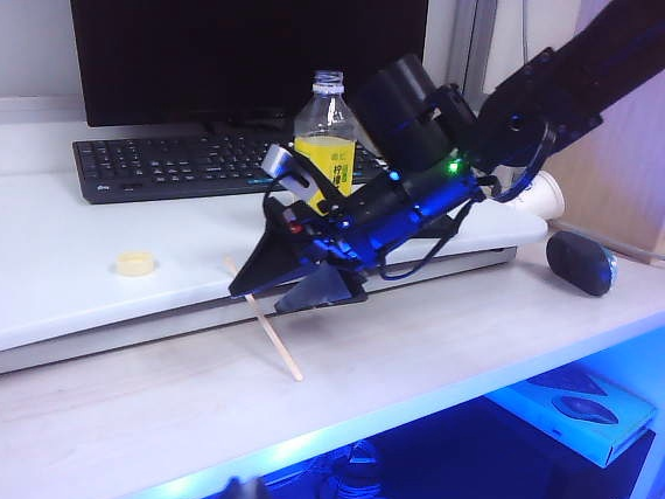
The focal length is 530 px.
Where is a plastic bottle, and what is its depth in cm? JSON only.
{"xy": [323, 123], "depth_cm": 54.5}
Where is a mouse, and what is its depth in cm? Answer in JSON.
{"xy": [578, 408], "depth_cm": 85.7}
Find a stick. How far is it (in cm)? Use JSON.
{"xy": [274, 338], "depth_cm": 48.6}
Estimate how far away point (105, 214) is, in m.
0.65
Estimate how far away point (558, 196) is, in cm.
76.0
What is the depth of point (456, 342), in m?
0.52
